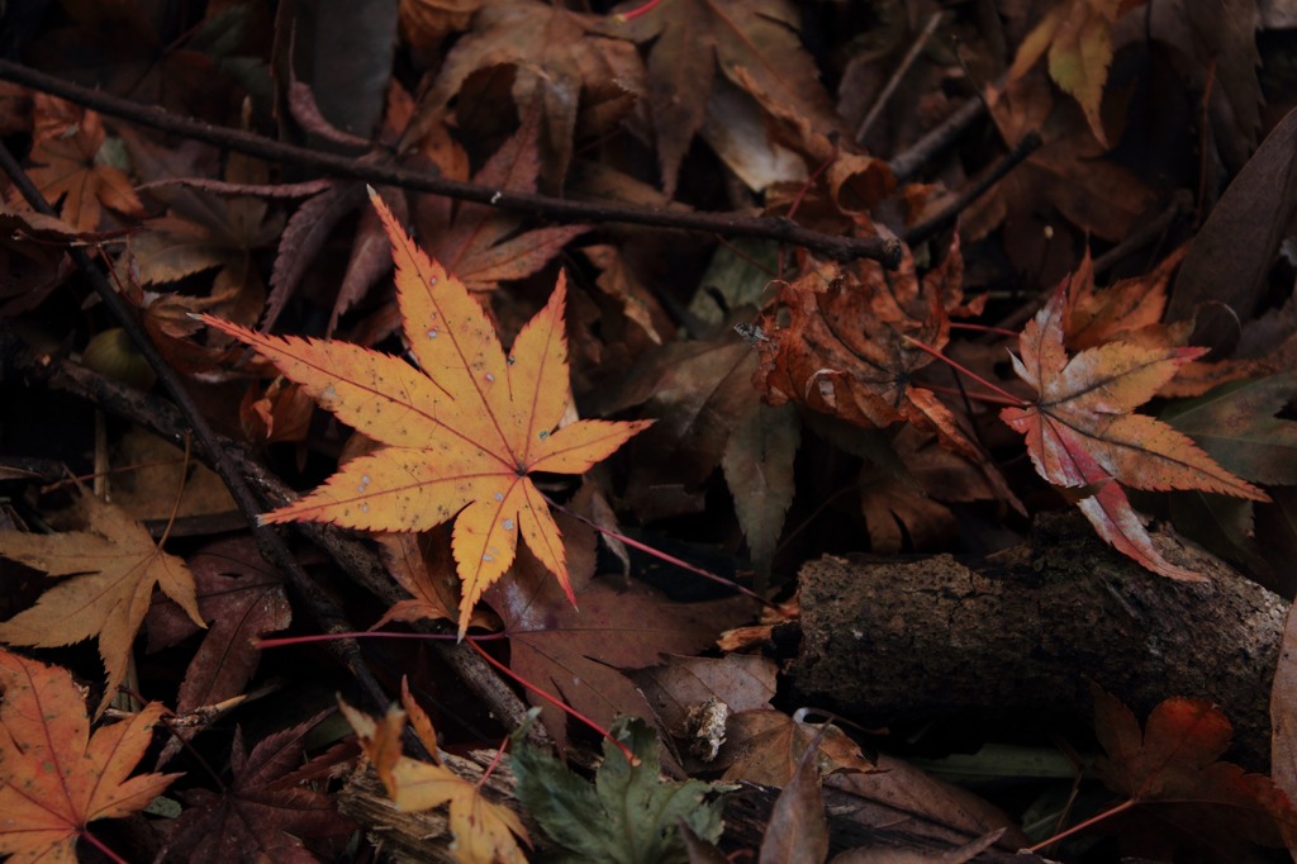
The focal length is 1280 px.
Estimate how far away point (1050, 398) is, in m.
0.233
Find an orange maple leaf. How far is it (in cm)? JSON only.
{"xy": [447, 422], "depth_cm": 21.7}
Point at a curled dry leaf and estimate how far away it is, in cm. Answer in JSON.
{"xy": [863, 343], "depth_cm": 24.3}
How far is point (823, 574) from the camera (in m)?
0.233
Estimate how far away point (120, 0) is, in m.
0.274
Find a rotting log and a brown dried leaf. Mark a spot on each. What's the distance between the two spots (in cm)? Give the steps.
Rotting log: at (1037, 635), depth ≈ 22.7 cm
Brown dried leaf: at (588, 641), depth ≈ 22.7 cm
Offset across the image ≈ 8.0 cm
Depth offset = 22.7 − 22.7 = 0.0 cm
Total distance = √(offset across the image² + depth offset²) = √(8.0² + 0.0²) = 8.0 cm
